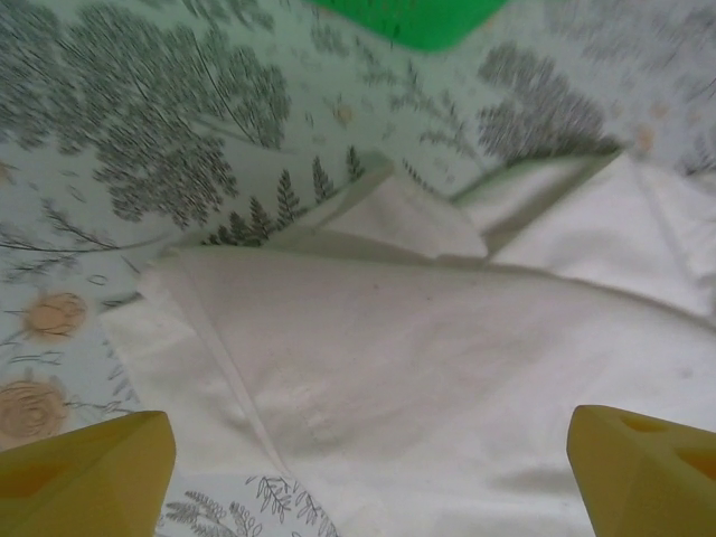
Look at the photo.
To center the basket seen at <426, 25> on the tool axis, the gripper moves 3 centimeters right and 9 centimeters up.
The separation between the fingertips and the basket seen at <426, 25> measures 20 centimeters.
